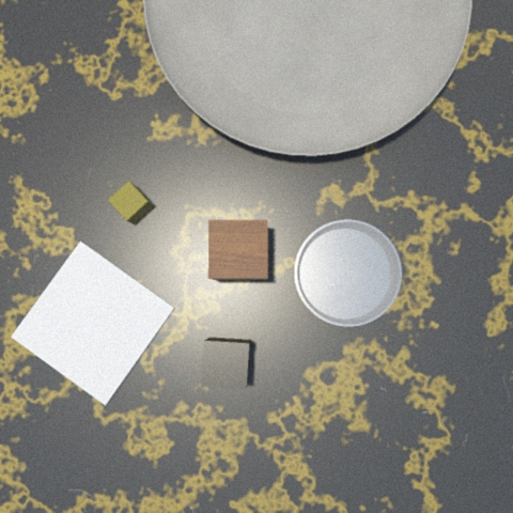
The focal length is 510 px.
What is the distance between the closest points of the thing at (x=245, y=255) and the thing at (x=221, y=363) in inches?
1.7

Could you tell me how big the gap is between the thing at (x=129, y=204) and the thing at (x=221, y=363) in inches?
4.1

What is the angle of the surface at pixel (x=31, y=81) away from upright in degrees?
90

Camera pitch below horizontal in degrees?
85

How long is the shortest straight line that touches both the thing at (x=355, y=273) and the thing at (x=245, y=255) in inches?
0.8

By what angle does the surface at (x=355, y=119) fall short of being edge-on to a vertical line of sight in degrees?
67

